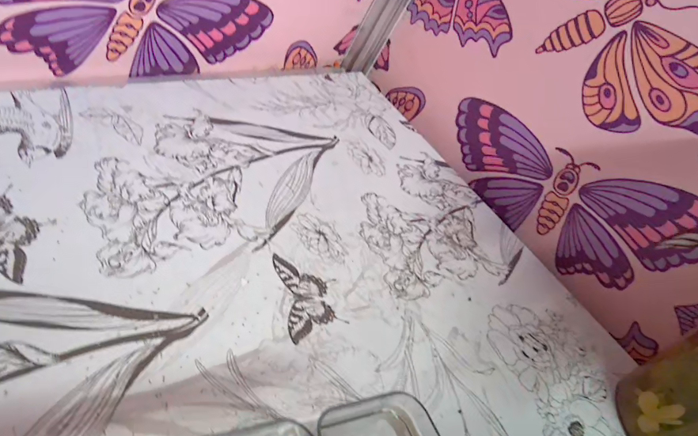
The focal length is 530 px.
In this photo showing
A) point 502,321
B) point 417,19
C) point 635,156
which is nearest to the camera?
point 502,321

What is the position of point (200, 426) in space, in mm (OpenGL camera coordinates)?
(-104, -136, -351)

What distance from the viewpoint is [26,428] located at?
289 mm

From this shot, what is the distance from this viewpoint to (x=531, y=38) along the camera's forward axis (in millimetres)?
727

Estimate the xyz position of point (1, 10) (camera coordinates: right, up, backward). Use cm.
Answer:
(-32.4, 18.3, -45.2)

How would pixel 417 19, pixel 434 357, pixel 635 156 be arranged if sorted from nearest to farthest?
pixel 434 357, pixel 635 156, pixel 417 19

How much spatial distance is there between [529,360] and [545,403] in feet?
0.147

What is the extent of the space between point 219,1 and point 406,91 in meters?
0.329

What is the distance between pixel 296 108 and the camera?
693 mm

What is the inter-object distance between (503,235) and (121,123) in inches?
18.96

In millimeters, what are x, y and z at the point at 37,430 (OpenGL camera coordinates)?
(-193, -123, -292)

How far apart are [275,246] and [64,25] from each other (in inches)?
11.85

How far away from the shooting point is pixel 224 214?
1.652 feet

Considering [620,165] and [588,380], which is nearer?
[588,380]

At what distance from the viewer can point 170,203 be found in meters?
0.476

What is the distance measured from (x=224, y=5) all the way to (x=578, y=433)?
0.567 metres

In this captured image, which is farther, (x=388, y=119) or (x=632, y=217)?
(x=388, y=119)

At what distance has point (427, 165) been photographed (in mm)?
757

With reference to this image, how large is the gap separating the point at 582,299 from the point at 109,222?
58.9cm

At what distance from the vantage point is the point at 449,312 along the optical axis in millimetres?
572

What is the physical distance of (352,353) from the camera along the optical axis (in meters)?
0.469

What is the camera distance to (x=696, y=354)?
0.553m

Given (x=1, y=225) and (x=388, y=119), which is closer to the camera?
(x=1, y=225)
